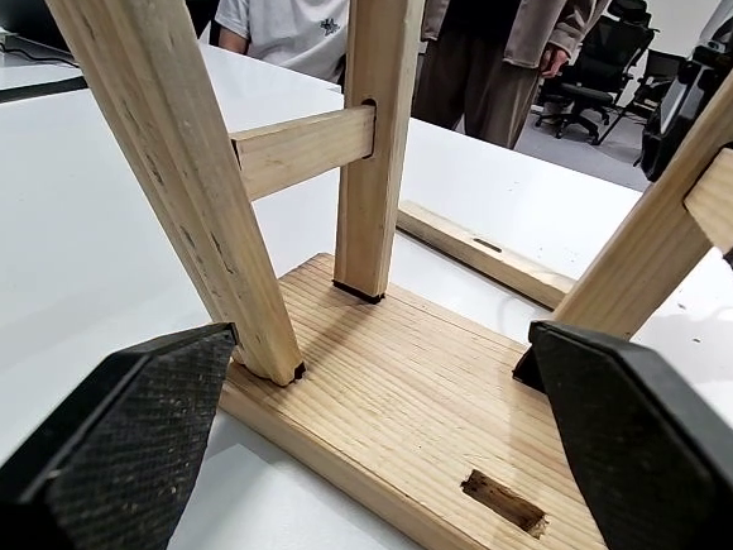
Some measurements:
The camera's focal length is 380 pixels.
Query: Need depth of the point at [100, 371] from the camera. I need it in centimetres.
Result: Close to 6.3 cm.
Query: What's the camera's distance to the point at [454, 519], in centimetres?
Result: It's 14.9 cm away.
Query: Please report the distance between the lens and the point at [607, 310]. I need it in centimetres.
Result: I'd estimate 20.4 cm.
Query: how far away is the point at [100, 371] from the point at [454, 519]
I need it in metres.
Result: ~0.144 m
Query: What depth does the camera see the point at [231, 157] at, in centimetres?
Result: I'd estimate 12.9 cm.
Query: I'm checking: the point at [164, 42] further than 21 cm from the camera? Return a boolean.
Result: False
